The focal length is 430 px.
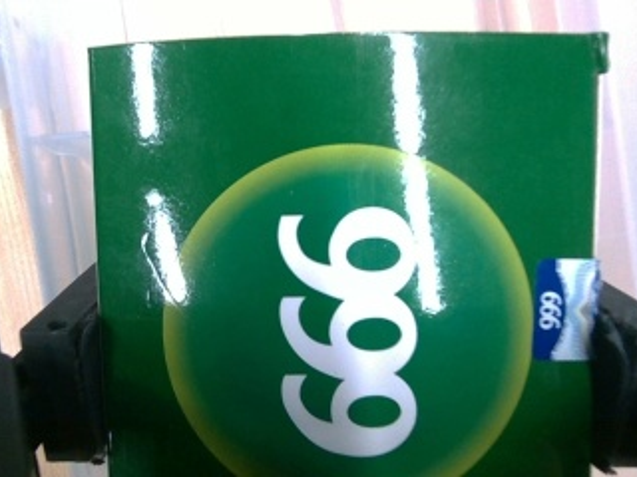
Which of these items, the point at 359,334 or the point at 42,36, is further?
the point at 42,36

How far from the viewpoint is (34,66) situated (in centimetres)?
17.4

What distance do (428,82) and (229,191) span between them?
3.3 centimetres

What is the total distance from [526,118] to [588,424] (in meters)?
0.051

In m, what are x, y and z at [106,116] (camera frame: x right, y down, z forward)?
(-0.032, -0.019, 0.063)

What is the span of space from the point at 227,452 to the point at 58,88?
0.574ft

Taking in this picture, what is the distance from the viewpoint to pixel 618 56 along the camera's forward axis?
22.5 centimetres

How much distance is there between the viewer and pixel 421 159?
0.064 m

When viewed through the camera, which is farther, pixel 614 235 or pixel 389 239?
pixel 614 235

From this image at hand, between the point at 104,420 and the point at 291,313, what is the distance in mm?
36

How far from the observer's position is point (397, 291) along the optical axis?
6.6cm

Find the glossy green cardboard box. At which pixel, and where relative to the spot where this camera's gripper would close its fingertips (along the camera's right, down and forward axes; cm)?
[345, 269], offset (0.3, -0.2, -4.8)

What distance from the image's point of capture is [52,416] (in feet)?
0.214

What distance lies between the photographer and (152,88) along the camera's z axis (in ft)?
0.205

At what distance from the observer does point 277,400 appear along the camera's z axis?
67 millimetres

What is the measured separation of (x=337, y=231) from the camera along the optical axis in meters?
0.064

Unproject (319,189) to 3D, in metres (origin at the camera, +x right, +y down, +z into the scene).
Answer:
(0.000, -0.007, 0.063)

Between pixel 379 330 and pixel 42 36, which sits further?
pixel 42 36
